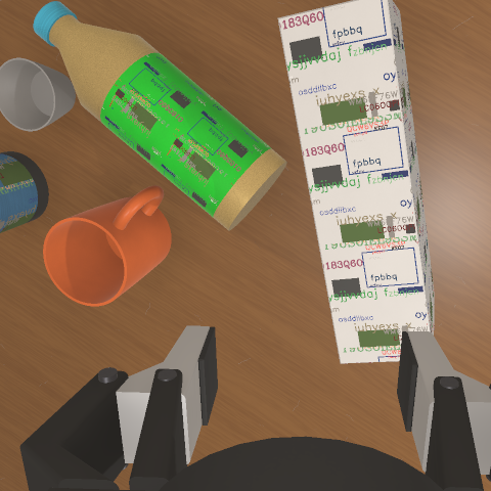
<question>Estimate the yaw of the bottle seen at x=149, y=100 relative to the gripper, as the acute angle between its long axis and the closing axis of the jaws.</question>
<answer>Roughly 38°.</answer>
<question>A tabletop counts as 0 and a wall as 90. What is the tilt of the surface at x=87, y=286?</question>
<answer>Roughly 89°.</answer>
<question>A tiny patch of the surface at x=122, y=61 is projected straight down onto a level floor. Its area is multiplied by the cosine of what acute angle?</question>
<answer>Roughly 39°.</answer>
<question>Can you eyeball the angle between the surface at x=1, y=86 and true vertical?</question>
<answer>Roughly 12°.</answer>
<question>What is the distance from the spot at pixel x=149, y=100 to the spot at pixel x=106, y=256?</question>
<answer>Roughly 172 millimetres.</answer>
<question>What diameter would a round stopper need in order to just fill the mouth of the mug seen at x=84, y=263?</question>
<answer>Roughly 68 millimetres.</answer>
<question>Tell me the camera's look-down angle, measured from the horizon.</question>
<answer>Roughly 63°.</answer>
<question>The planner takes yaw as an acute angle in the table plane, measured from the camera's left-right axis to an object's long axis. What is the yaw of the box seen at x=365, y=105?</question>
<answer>Roughly 77°.</answer>
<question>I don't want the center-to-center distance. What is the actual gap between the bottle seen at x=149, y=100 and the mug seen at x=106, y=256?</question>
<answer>Roughly 13 millimetres.</answer>
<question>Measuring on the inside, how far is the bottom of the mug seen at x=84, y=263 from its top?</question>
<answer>Roughly 77 millimetres.</answer>
